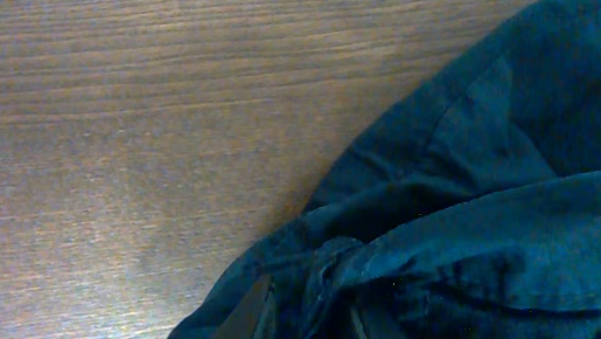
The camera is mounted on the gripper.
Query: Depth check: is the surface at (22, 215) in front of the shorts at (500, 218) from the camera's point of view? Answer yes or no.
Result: No
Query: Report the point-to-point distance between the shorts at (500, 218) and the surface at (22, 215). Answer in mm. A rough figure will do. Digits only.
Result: 227
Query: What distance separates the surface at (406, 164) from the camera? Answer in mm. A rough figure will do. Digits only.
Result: 178
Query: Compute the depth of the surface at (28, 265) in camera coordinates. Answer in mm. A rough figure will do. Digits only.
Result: 189
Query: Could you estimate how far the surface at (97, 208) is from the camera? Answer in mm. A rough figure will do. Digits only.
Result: 190
